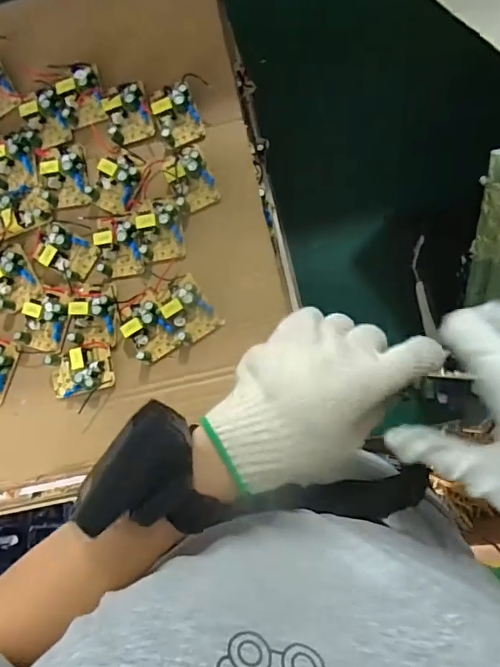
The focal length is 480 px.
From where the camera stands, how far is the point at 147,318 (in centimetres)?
37.7

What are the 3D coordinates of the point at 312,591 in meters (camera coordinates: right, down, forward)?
(0.028, 0.115, 0.215)

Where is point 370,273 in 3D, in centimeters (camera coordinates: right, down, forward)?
(12.3, -6.2, 49.0)

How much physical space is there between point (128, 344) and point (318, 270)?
21.3 cm

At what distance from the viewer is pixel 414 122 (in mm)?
474

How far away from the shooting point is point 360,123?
48.4cm

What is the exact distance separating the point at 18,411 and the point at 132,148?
238mm

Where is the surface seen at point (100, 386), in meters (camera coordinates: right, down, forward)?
(-0.119, 0.042, 0.381)

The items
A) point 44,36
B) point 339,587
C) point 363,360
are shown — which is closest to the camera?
point 339,587

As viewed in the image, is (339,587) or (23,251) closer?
(339,587)

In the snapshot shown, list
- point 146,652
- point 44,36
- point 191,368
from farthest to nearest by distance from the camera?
point 44,36
point 191,368
point 146,652

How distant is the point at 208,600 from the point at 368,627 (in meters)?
0.067

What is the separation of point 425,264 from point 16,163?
1.259 ft

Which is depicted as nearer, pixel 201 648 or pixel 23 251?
pixel 201 648

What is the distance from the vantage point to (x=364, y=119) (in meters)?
0.482

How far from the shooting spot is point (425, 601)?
21.2 centimetres

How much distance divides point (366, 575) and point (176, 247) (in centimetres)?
27.3

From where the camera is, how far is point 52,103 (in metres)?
0.403

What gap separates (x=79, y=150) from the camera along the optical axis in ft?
1.308

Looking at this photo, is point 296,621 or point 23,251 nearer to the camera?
point 296,621

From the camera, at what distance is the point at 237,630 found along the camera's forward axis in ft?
0.618

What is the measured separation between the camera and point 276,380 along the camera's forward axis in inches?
10.83

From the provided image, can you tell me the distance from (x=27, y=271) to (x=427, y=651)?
0.372 meters
